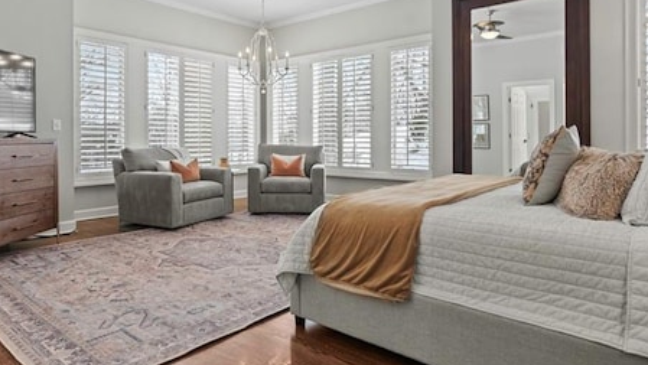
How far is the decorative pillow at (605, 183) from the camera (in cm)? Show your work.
Edge pixels: (611, 151), (582, 217)
Actual span ≈ 29.9 cm
Span in the image = √((611 - 582)² + (217 - 151)²) = 72 px
Focal length ≈ 450 px
Distance from the camera = focal length × actual span / span in the image = 450 × 29.9 / 72 = 186.9 cm
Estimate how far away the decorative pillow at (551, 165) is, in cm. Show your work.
Edge pixels: (572, 125), (530, 205)
Actual span ≈ 42.6 cm
Span in the image = √((572 - 530)² + (205 - 125)²) = 90 px
Distance from the camera = focal length × actual span / span in the image = 450 × 42.6 / 90 = 213.0 cm
